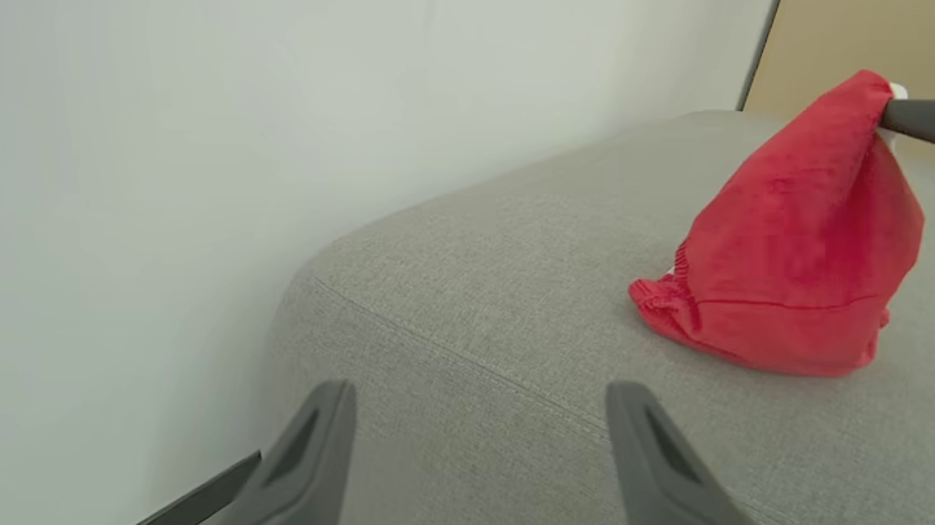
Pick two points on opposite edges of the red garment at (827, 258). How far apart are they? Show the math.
Real size ~ 11.6 cm
Opposite edges: (735, 173), (887, 313)
Size in pixels = sqrt((887 - 735)**2 + (313 - 173)**2) = 207 px
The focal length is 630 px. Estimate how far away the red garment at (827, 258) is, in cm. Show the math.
Distance = focal length * real size / size in pixels = 630 * 11.6 / 207 = 35.3 cm
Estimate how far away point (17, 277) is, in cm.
39.7
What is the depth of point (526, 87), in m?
0.801
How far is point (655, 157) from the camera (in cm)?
70.0
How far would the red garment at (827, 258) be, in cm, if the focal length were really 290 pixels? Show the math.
Distance = focal length * real size / size in pixels = 290 * 11.6 / 207 = 16.3 cm
